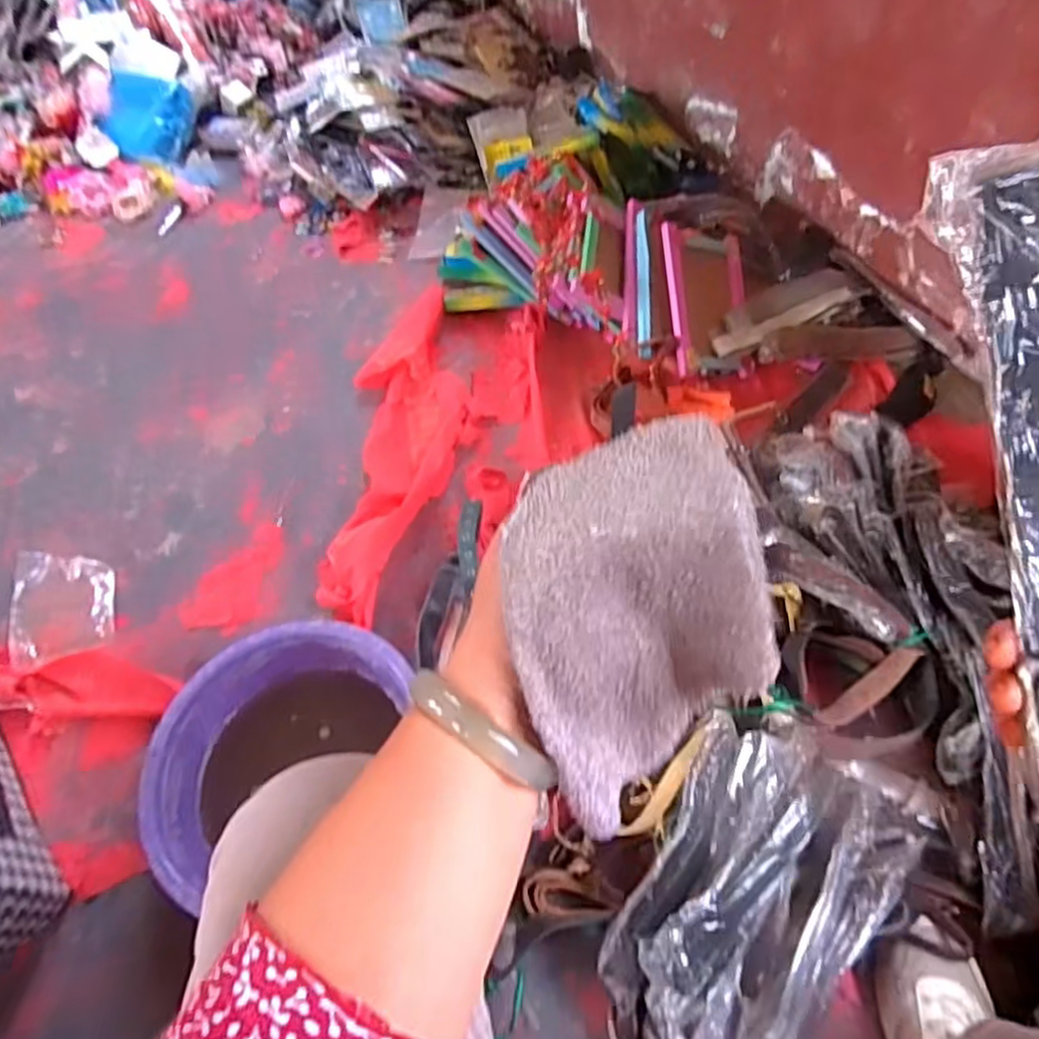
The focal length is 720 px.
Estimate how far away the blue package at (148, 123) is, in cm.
151.1
